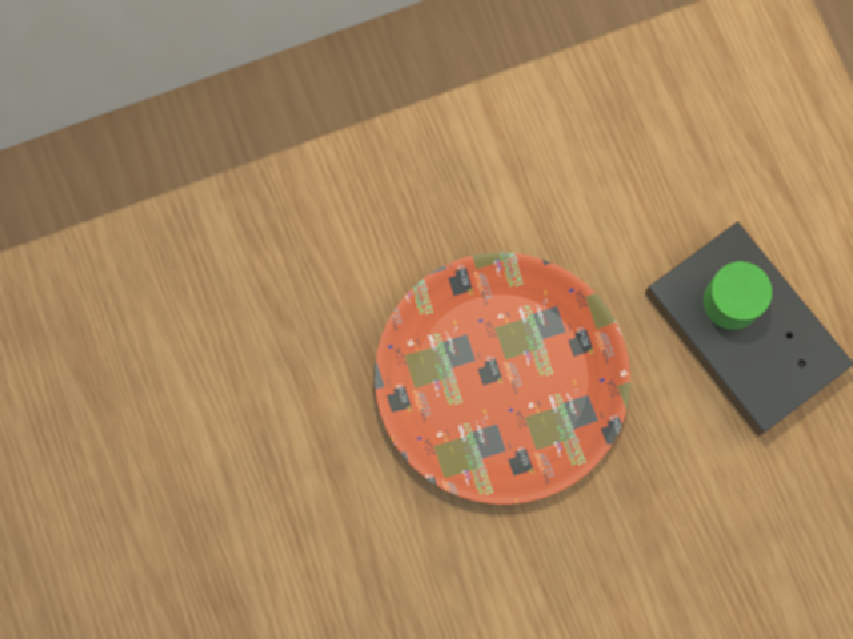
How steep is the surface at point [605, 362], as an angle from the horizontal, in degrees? 24 deg
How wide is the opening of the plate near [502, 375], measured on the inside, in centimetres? 13.3 centimetres
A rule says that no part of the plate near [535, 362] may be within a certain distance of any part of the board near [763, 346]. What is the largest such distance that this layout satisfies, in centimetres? 2.4 centimetres
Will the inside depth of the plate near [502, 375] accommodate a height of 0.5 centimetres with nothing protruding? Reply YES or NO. YES
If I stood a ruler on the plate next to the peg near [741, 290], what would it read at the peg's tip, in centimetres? 2.5 centimetres
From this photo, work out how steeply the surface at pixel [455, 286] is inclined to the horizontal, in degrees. 24 deg
